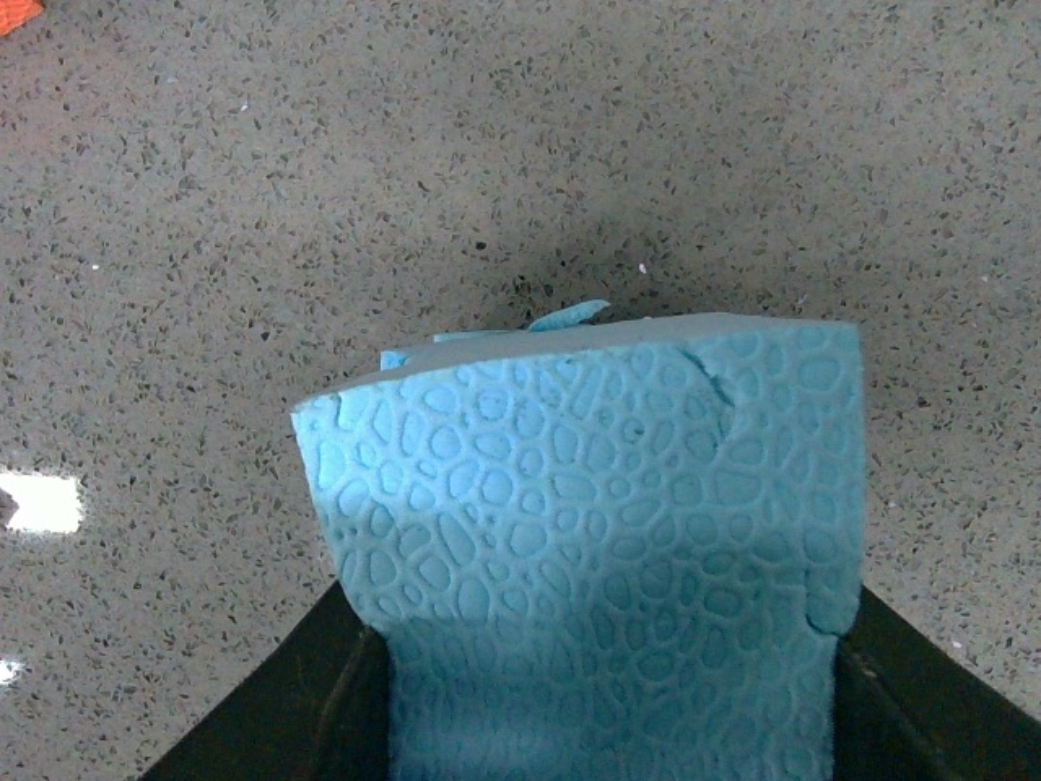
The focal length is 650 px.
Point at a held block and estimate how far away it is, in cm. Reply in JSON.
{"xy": [602, 521], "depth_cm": 6.9}
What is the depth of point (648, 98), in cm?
19.4
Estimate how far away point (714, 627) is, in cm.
6.9
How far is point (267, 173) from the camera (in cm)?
19.5
